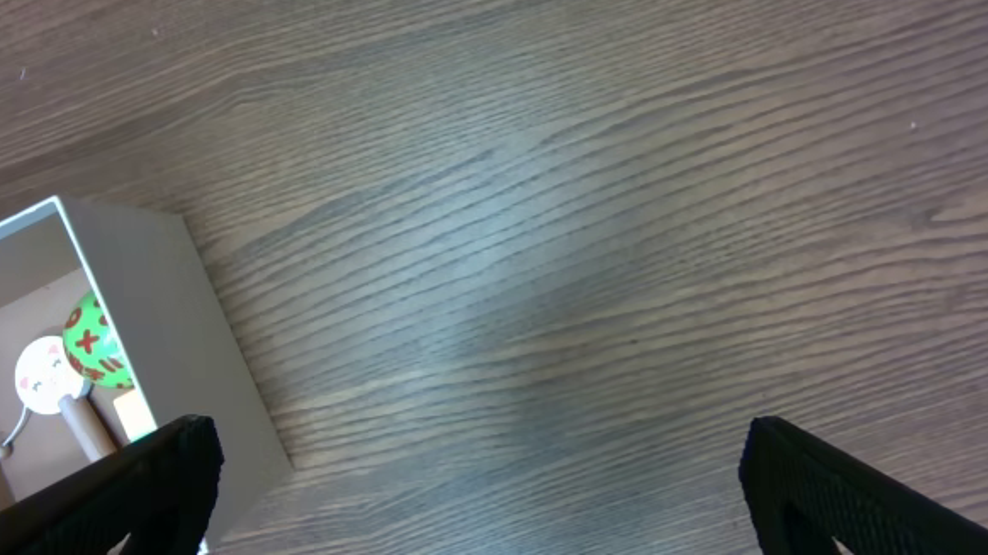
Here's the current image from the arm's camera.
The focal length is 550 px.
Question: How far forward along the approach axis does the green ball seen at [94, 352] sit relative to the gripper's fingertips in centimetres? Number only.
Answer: 17.4

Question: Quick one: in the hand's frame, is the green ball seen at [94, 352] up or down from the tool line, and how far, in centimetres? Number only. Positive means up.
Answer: -10.5

